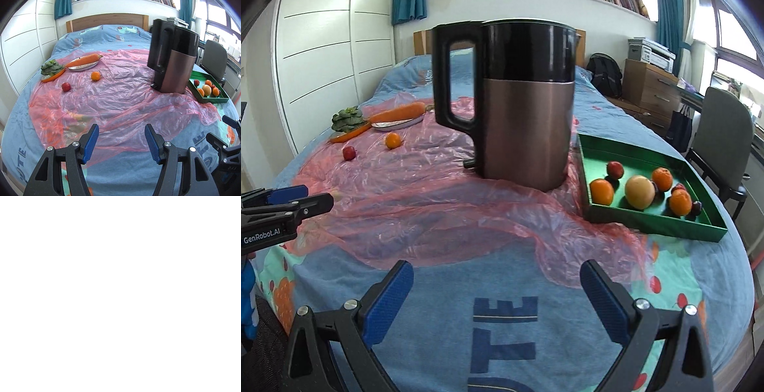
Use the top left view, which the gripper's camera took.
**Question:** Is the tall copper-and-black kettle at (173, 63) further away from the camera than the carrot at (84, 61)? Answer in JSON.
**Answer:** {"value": false}

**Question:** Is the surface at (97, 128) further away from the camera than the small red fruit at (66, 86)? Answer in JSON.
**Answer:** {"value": false}

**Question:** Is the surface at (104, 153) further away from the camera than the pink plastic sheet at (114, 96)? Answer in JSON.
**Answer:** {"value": false}

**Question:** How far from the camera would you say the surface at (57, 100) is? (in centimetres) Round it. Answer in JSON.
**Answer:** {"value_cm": 26}

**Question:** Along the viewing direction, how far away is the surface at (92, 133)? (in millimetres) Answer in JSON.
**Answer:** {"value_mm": 95}

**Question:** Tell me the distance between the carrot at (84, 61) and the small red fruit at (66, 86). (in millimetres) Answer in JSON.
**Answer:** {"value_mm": 207}

